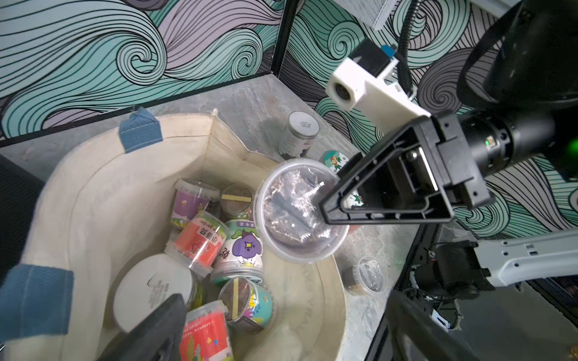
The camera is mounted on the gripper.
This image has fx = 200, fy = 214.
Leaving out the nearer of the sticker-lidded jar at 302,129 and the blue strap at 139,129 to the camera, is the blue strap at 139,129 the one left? no
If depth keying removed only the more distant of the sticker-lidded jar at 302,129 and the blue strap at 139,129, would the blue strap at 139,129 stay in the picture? yes
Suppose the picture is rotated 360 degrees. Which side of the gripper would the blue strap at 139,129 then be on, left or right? left
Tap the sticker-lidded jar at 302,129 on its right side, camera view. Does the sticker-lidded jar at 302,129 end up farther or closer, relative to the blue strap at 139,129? closer
